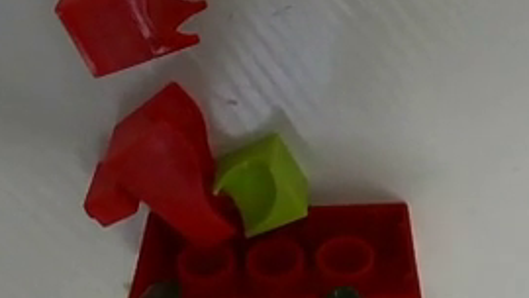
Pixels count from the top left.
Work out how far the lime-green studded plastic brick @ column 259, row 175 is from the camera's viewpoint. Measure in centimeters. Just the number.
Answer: 17.1
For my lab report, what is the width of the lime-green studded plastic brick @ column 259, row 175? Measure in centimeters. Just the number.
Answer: 1.6
